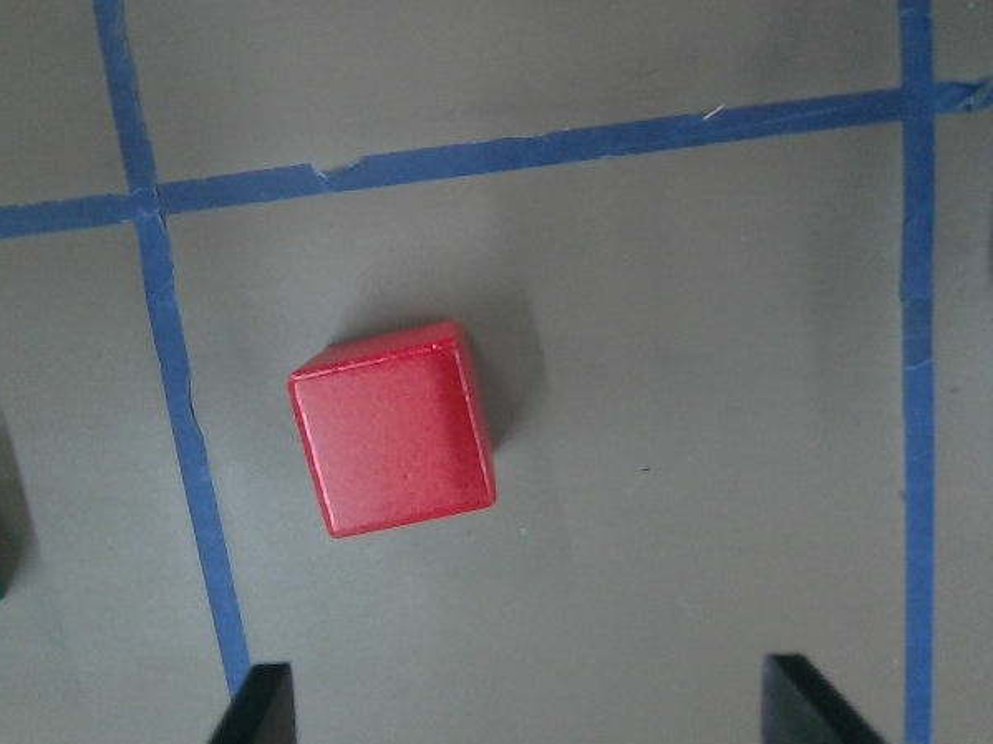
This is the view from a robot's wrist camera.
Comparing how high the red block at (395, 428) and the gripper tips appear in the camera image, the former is higher.
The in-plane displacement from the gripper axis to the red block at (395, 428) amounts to 3 cm to the left and 4 cm up.
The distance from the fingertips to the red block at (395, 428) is 7 cm.
